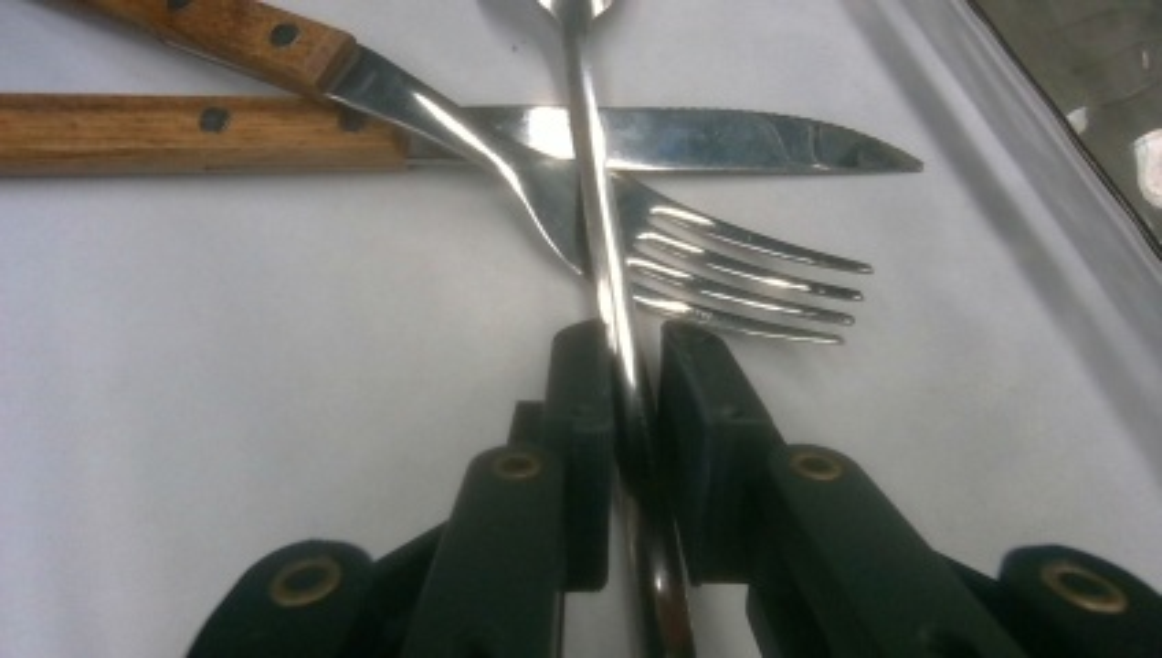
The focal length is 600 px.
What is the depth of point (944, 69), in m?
0.132
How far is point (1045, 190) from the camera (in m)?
0.124
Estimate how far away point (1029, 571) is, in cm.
5.4
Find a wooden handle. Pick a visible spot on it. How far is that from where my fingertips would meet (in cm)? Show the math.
Where the fingertips would meet: at (627, 364), depth: about 11.2 cm
Wooden handle: at (67, 132), depth: about 11.4 cm
Forward = object depth - fingertip depth = 11.4 - 11.2 = 0.2 cm
Right of the fingertips: about -10.8 cm
Down from the fingertips: about -4.5 cm
Straight-line distance = sqrt(forward^2 + right^2 + down^2) = sqrt(0.2^2 + (-10.8)^2 + (-4.5)^2) = 11.7 cm
